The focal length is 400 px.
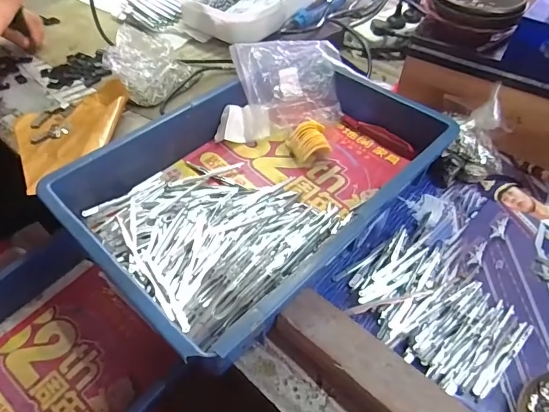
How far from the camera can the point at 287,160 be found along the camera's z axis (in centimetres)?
57.0

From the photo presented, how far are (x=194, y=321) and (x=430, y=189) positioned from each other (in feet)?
1.19

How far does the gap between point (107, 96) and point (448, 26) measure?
519 mm

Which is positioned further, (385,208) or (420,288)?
(385,208)

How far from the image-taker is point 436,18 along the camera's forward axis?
557mm

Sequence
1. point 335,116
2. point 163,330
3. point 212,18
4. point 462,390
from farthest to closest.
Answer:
point 212,18 > point 335,116 > point 462,390 > point 163,330

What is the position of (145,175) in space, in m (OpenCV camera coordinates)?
(-0.173, -0.041, 0.528)

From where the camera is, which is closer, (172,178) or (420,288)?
(420,288)

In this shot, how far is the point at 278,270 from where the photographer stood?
1.278ft

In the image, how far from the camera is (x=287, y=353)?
39.2 centimetres

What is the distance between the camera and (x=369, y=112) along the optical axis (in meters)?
0.62

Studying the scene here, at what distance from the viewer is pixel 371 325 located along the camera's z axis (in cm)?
41.1

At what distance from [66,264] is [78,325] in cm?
10.4

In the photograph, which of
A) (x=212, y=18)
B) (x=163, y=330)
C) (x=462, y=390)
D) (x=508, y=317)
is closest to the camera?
(x=163, y=330)

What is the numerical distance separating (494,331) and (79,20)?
3.140ft

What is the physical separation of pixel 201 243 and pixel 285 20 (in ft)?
1.80

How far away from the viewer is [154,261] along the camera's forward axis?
16.25 inches

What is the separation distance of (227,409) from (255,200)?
1.912 feet

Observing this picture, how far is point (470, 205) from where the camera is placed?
533mm

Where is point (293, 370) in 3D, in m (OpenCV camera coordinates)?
(0.018, 0.158, 0.383)

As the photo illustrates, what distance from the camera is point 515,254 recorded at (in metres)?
0.48

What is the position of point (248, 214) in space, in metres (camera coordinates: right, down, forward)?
(-0.032, 0.010, 0.481)
